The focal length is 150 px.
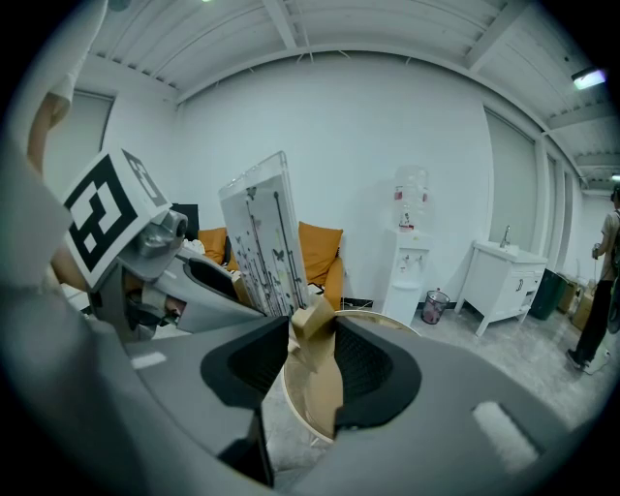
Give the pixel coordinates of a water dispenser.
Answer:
(409, 241)

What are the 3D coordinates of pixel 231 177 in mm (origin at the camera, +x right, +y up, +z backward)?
(-864, 729, -1368)

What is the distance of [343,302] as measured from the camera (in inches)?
54.87

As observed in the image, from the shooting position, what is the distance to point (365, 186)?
113.0 cm

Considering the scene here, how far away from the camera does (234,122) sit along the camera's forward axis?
4.026 ft

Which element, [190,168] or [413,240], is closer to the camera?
[413,240]

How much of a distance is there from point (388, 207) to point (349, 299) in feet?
3.07

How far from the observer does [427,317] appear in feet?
3.49

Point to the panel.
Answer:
(263,241)

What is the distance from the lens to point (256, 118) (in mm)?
1176

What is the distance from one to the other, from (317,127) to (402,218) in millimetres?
1062

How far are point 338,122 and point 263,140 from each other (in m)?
0.73

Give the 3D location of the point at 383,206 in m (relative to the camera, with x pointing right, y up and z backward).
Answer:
(0.598, 0.326, -1.131)

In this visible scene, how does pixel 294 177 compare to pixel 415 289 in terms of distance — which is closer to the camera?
pixel 415 289

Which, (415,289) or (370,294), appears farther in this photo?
(370,294)

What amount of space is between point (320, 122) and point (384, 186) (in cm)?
80.7

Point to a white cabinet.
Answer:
(505,281)

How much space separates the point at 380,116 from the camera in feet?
3.14

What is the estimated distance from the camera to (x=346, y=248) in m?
1.28

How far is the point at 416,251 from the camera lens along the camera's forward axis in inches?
34.83
